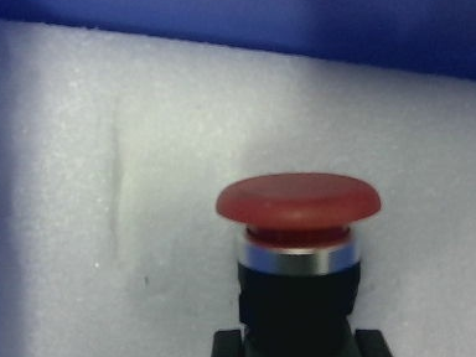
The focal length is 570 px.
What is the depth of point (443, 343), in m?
0.175
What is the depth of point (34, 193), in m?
0.160
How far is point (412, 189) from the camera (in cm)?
16.7
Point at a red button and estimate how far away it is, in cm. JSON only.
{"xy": [291, 208], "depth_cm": 13.2}
